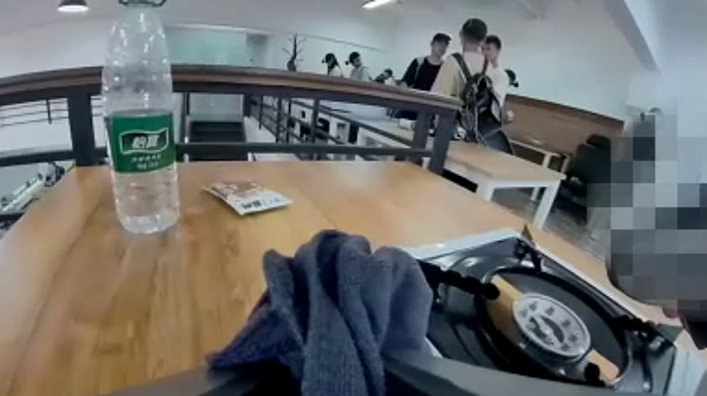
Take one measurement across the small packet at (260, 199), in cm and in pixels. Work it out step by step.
True size ≈ 11.6 cm
Edges: (219, 199), (289, 199)
Apparent size = 289 - 219 = 70 px
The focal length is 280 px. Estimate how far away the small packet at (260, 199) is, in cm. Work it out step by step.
Depth = focal length × true size / apparent size = 280 × 11.6 / 70 = 46.4 cm
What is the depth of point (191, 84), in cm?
65.0
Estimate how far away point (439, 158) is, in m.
1.101
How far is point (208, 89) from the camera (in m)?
0.677
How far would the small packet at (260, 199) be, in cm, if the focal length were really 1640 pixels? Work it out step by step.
Depth = focal length × true size / apparent size = 1640 × 11.6 / 70 = 271.8 cm
